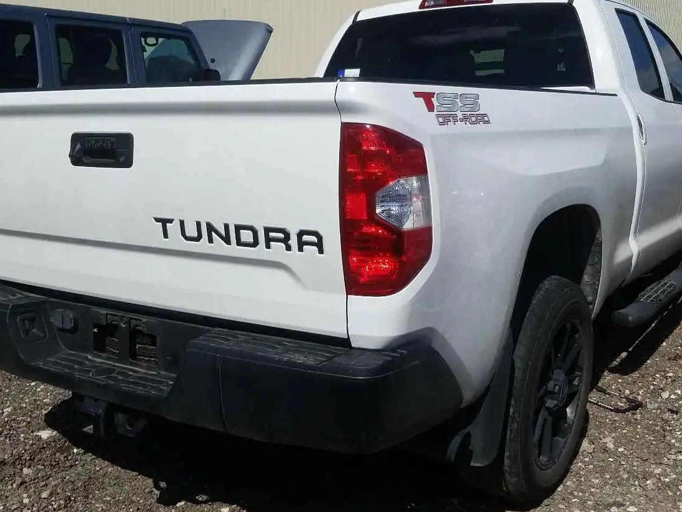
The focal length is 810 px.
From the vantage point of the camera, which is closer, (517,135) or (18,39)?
(517,135)

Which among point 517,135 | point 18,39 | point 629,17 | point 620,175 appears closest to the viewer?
point 517,135

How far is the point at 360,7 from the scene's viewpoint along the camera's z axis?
15260mm

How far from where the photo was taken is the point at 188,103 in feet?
7.88

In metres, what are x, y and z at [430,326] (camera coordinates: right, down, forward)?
(0.25, 0.20, 2.27)

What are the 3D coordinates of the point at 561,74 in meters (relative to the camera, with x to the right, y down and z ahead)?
(1.06, -0.88, 3.89)

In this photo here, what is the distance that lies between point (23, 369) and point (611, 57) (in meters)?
2.88

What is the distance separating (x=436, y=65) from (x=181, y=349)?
7.37 ft

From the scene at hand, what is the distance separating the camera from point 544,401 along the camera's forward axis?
304 cm

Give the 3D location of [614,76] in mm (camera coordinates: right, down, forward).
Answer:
(1284, -840, 3769)

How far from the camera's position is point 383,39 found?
4.32 metres

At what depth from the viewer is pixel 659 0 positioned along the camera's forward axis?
24.3 m

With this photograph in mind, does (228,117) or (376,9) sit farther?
(376,9)

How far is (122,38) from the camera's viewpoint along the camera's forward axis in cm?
704

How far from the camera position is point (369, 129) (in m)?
2.13

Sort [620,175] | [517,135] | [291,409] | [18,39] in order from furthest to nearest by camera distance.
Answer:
1. [18,39]
2. [620,175]
3. [517,135]
4. [291,409]

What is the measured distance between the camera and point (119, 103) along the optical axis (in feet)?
8.37

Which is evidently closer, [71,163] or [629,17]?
[71,163]

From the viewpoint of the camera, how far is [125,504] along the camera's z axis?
3.17 meters

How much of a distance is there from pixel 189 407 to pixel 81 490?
3.83 feet

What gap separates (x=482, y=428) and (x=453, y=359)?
1.34 feet

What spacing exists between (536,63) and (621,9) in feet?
2.21

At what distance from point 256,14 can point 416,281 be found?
50.3 feet
